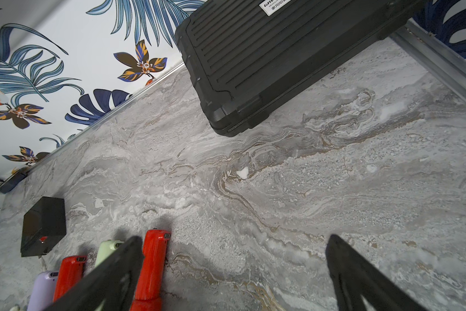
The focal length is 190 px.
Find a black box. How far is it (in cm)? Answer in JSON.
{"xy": [44, 221], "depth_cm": 42.0}
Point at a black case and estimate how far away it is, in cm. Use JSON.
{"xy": [254, 57], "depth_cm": 28.9}
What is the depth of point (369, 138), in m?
0.256
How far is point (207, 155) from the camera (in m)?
0.356
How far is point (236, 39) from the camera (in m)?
0.319
